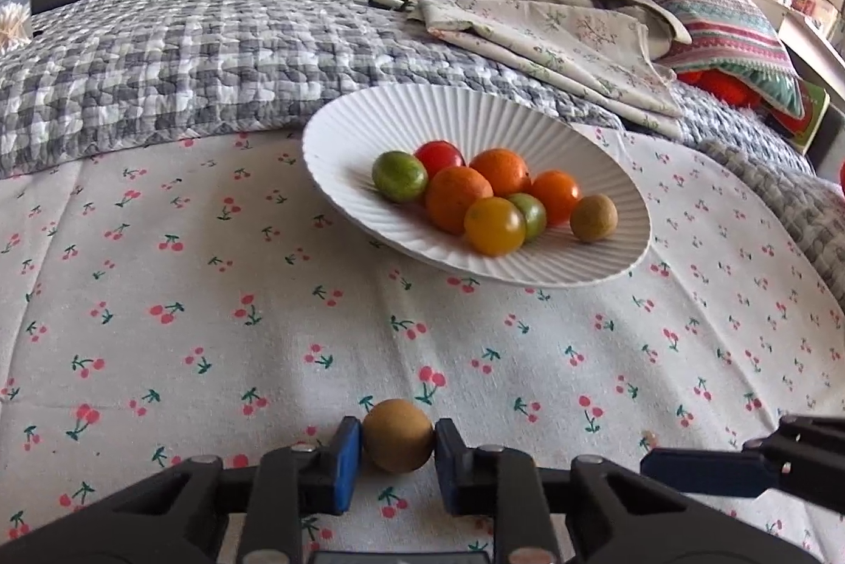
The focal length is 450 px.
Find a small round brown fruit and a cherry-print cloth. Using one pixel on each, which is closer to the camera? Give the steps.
Small round brown fruit: pixel (397, 443), depth ≈ 14.1 cm
Cherry-print cloth: pixel (160, 302), depth ≈ 20.1 cm
Comparison: 14.1 < 20.1
Answer: small round brown fruit
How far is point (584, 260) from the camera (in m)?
0.222
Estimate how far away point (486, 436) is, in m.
0.181
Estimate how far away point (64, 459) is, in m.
0.142
